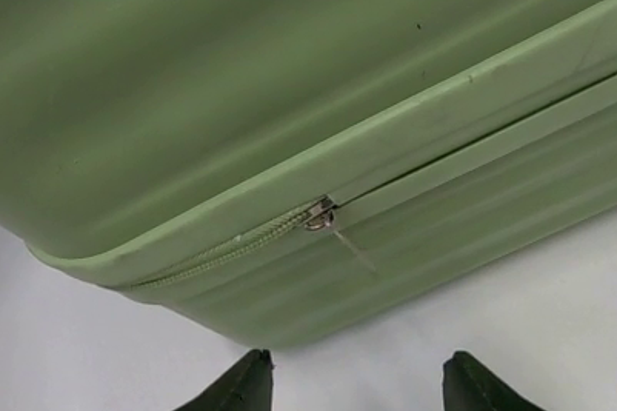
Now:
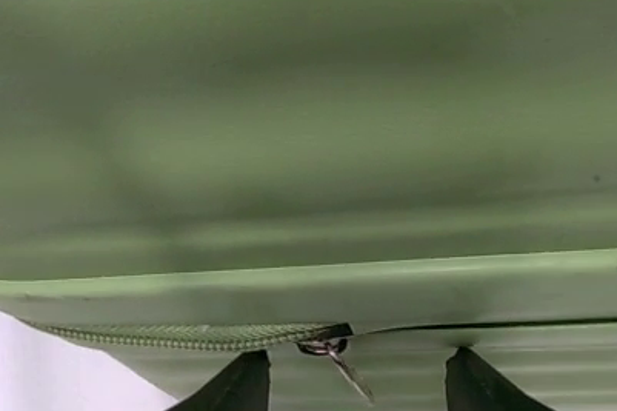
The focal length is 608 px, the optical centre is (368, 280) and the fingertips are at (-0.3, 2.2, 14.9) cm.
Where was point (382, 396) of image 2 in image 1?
[395, 276]
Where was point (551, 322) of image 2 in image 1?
[464, 145]
